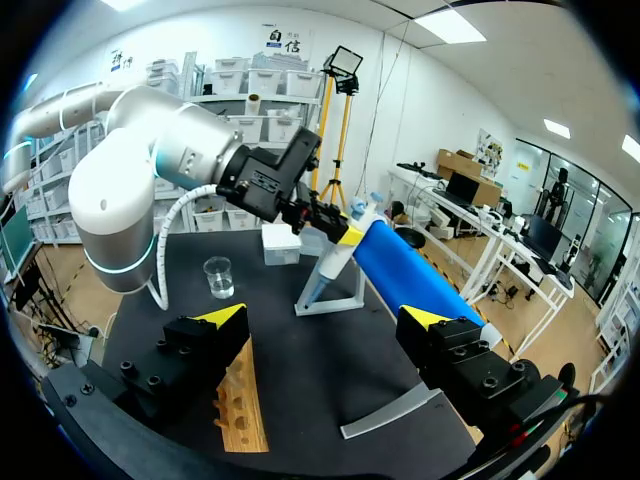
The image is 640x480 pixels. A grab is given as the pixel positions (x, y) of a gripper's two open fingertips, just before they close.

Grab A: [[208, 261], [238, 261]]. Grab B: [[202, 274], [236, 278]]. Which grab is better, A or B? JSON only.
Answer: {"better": "B", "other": "misses"}

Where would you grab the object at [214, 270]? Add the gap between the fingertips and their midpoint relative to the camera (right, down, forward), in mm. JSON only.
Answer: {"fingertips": [[202, 278], [236, 271]], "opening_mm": 86, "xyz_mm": [-245, 94, 442]}

